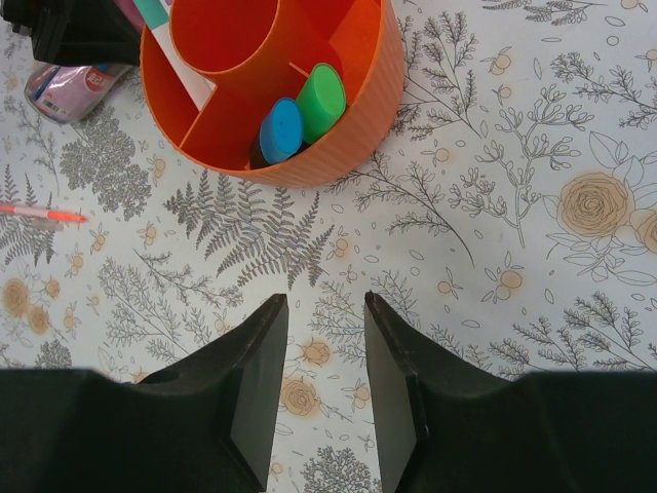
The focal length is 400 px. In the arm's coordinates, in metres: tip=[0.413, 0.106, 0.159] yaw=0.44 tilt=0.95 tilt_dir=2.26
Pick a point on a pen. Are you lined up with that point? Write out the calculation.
Pen: pixel (14, 210)
Where the gripper would land if it went straight down: (394, 284)
Gap right in the picture: about -0.397 m
Gap up in the picture: about 0.071 m
Picture right, in the arm's axes = (cos(yaw), sin(yaw)) = (cos(0.44), sin(0.44)) = (0.905, 0.426)
Picture up, in the arm's axes = (-sin(yaw), cos(yaw)) = (-0.426, 0.905)
Move = gap right * picture right + gap up * picture up = -0.397 * (0.905, 0.426) + 0.071 * (-0.426, 0.905) = (-0.390, -0.105) m
Goal = tip + move = (0.413, 0.106) + (-0.390, -0.105) = (0.023, 0.001) m
Distance to move = sqrt((-0.390)^2 + (-0.105)^2) = 0.404 m
Lined up (within 0.02 m)? 0.404 >= 0.02, so no
